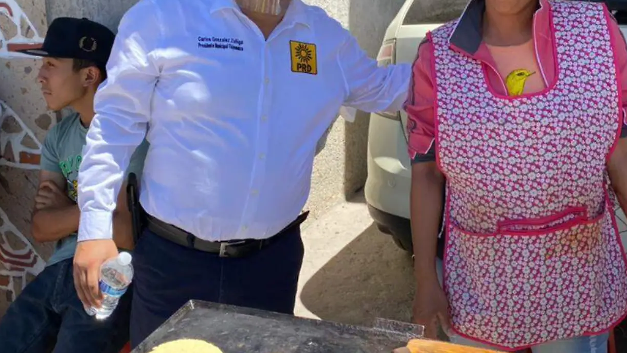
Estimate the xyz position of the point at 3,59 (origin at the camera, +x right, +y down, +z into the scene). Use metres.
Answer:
(-1.28, -0.49, 2.88)

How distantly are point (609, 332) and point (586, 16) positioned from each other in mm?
857

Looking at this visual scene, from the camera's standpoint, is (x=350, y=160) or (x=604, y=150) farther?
(x=350, y=160)

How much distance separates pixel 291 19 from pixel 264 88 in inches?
9.4

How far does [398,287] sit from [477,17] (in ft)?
7.40

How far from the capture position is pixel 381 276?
154 inches

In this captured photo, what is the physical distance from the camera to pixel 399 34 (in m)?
2.98

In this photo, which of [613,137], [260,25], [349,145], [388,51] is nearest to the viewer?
[613,137]

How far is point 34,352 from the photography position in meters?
2.51

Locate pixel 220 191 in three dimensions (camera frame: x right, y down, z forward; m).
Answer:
(-0.26, 0.04, 1.95)

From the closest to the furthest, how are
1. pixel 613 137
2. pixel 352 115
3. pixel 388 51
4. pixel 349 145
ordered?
pixel 613 137 < pixel 352 115 < pixel 388 51 < pixel 349 145

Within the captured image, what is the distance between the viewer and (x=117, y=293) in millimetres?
1668

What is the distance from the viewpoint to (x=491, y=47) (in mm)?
1718

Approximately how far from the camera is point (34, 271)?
313cm

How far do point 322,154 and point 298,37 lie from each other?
253cm

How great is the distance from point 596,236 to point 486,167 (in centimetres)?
36

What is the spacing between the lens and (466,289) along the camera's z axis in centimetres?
181

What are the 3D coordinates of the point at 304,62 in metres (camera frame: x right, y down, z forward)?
(-0.03, -0.33, 2.01)

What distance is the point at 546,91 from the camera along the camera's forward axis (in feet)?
5.32

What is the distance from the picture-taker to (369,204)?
10.8 feet

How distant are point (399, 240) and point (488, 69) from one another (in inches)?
64.0

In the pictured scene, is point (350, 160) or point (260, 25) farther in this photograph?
point (350, 160)

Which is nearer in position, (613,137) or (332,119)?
(613,137)
